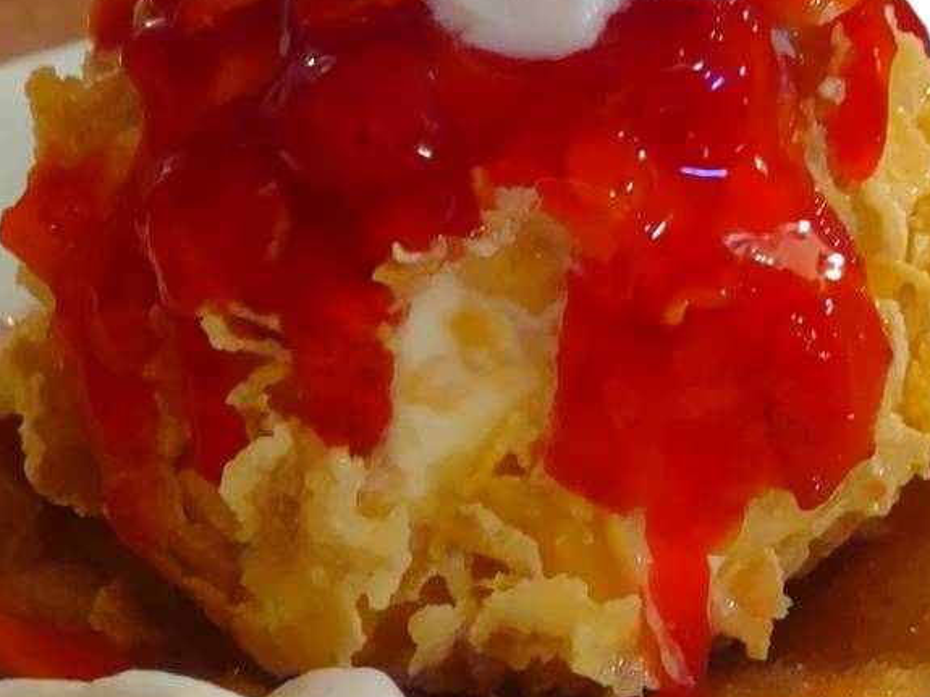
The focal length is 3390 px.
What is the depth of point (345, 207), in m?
0.30
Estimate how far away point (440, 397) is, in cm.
30.3
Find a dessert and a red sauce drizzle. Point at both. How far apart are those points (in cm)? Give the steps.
Dessert: pixel (523, 152), depth ≈ 29.4 cm
Red sauce drizzle: pixel (460, 125), depth ≈ 29.3 cm
Offset across the image ≈ 0.6 cm
Depth offset = 29.4 − 29.3 = 0.1 cm
Distance = √(offset across the image² + depth offset²) = √(0.6² + 0.1²) = 0.6 cm
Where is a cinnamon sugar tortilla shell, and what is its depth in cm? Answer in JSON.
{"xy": [812, 673], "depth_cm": 31.8}
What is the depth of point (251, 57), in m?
0.30
